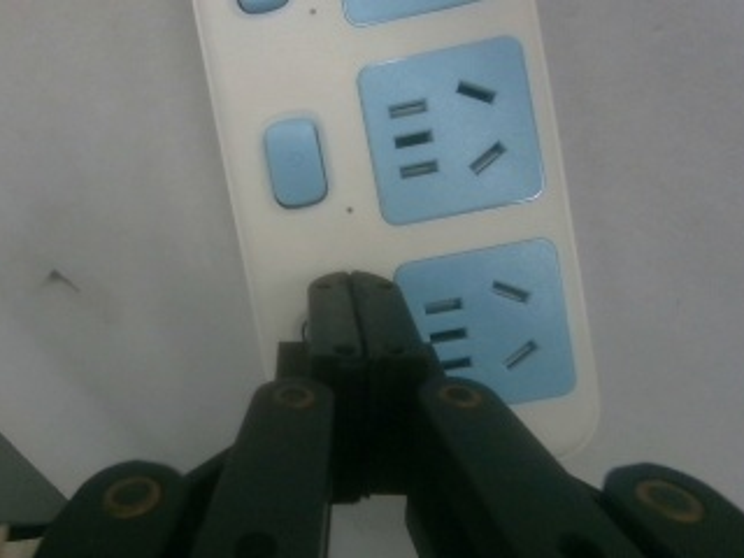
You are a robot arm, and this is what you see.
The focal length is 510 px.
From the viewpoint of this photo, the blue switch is 10.6 centimetres away.
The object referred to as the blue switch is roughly 1.8 centimetres long.
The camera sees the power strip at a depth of 10.4 centimetres.
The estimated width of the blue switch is 1.1 centimetres.
